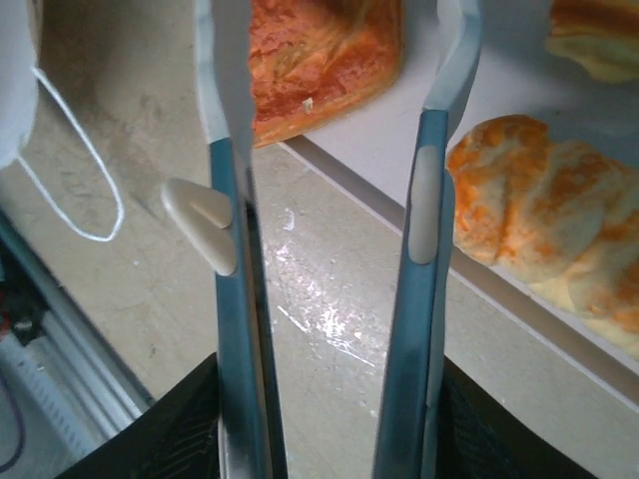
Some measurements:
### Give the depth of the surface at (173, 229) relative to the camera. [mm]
around 303 mm

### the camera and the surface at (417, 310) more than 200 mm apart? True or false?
false

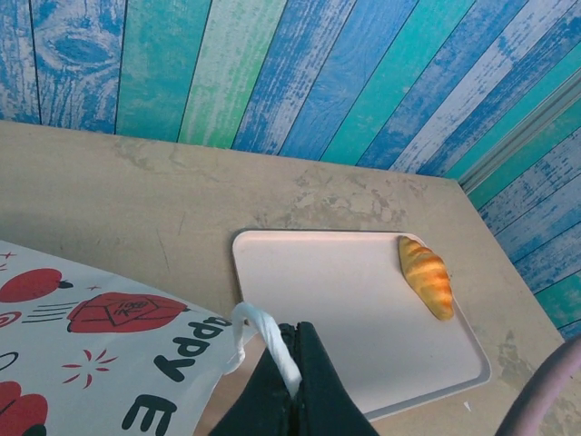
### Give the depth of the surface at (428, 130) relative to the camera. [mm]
around 753 mm

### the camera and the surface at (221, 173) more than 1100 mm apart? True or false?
false

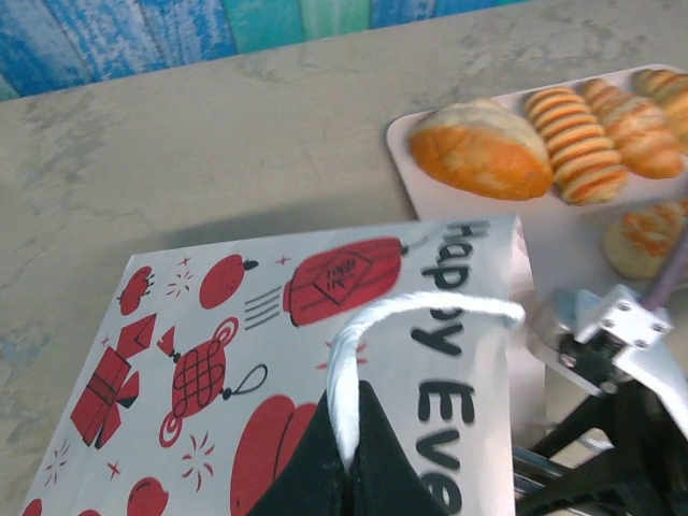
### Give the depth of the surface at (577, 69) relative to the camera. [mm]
around 528 mm

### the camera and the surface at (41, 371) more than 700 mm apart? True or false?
false

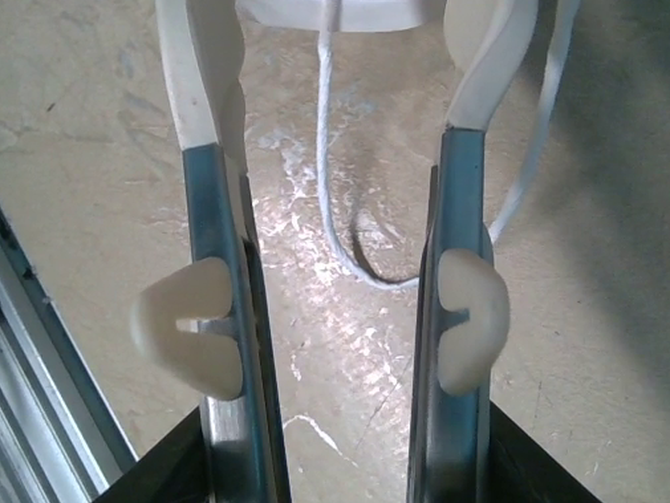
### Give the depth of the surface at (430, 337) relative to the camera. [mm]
around 75 mm

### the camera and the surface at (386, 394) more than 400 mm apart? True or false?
false

